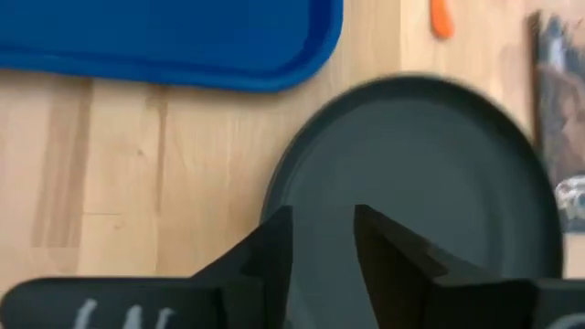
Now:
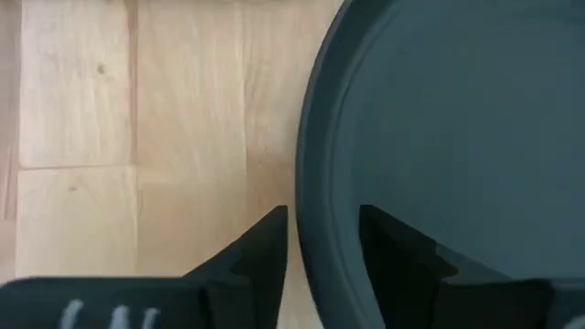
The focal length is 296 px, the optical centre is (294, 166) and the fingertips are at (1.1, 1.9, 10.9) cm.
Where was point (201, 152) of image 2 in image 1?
[200, 208]
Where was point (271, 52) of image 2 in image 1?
[250, 146]
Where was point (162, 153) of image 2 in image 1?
[175, 208]
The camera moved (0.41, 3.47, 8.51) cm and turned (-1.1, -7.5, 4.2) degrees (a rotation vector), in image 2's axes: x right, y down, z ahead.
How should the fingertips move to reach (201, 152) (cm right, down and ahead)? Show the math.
Same point in image 1: (200, 208)
Lens distortion: small
Without the rotation = (200, 208) rotated by (1.1, 7.5, -4.2) degrees = (244, 206)
Shift in y = 206 − 152 = 54 px
Pixels from centre = 206 − 166 = 40 px
Depth = (focal length × move down − pixels from centre × move ahead) ÷ shift = (296 × 3.47 − 40 × 8.51) ÷ 54 = (1027.12 − 340.4) ÷ 54 = 686.72 ÷ 54 = 12.7 cm
Right of the camera = (x − centre x) × depth ÷ focal length = (201 − 294) × 12.7 ÷ 296 = -4.0 cm
Down from the camera = (y − centre y) × depth ÷ focal length = (152 − 166) × 12.7 ÷ 296 = -0.6 cm
From the fingertips = (right, down, depth) − fingertips = (-4.0, -0.6, 12.7) − (1.1, 1.9, 10.9) = (-5.1, -2.5, 1.8) cm
Between the fingers? no
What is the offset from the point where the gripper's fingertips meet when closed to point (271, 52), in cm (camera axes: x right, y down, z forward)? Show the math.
Same point in image 1: (250, 146)
Lens distortion: small
Without the rotation = (250, 146) rotated by (1.1, 7.5, -4.2) degrees = (287, 142)
Shift in y = 142 − 52 = 90 px
Pixels from centre = 142 − 166 = -24 px
Depth = (focal length × move down − pixels from centre × move ahead) ÷ shift = (296 × 3.47 − (-24) × 8.51) ÷ 90 = (1027.12 − (-204.24)) ÷ 90 = 1231.36 ÷ 90 = 13.7 cm
Right of the camera = (x − centre x) × depth ÷ focal length = (271 − 294) × 13.7 ÷ 296 = -1.1 cm
Down from the camera = (y − centre y) × depth ÷ focal length = (52 − 166) × 13.7 ÷ 296 = -5.3 cm
From the fingertips = (right, down, depth) − fingertips = (-1.1, -5.3, 13.7) − (1.1, 1.9, 10.9) = (-2.2, -7.2, 2.8) cm
Between the fingers? no
